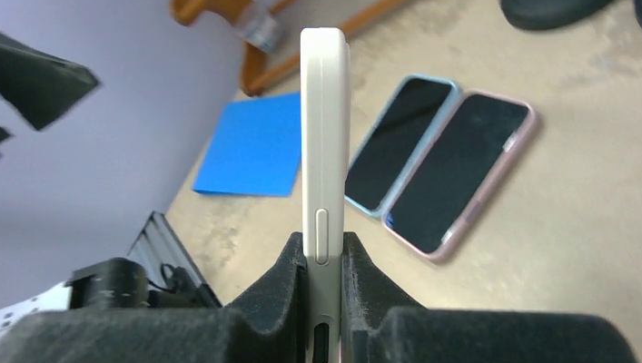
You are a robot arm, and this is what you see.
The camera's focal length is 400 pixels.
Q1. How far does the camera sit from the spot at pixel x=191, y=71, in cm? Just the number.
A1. 68.9

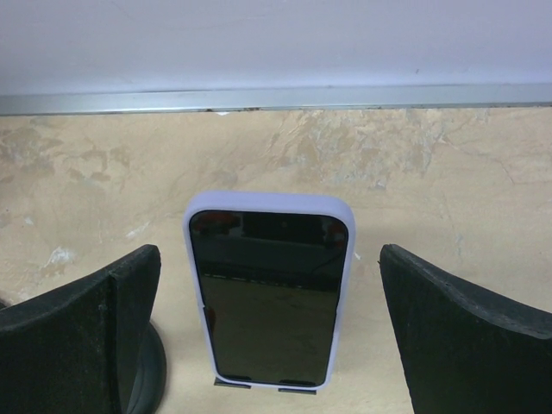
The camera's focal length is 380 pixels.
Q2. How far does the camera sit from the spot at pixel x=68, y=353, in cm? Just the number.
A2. 8.2

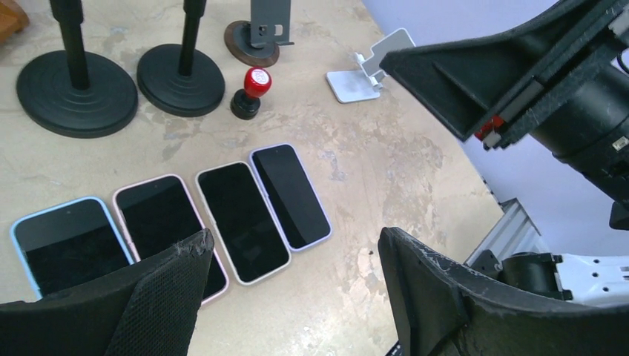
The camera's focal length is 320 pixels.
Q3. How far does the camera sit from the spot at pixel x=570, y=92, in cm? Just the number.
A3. 17.0

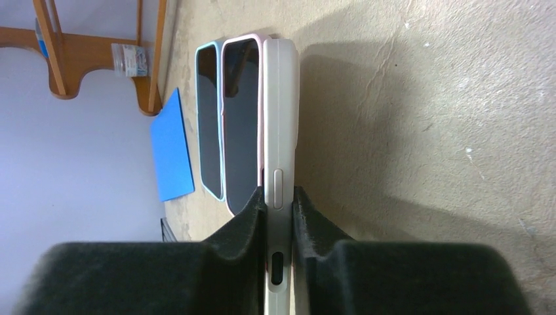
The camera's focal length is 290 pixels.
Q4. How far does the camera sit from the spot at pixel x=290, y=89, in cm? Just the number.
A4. 10.7

